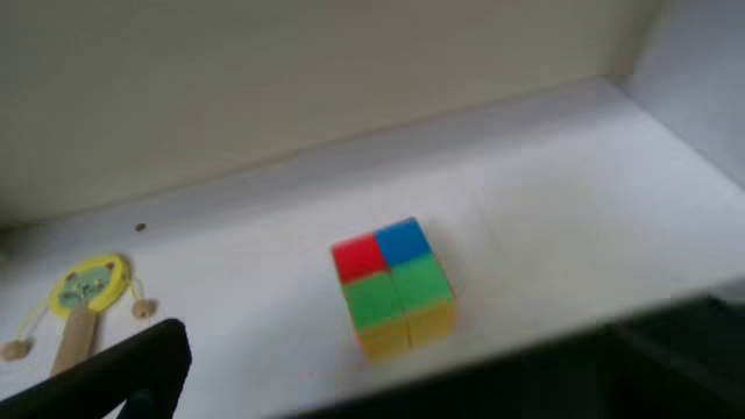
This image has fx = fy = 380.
The real-world width of the colour cube is close to 5.1 cm.
Of the colour cube and the flat yellow rattle drum, the one with the larger depth is the flat yellow rattle drum.
The distance separating the flat yellow rattle drum at (x=82, y=296) and the colour cube at (x=395, y=285) is roughly 22.4 cm.
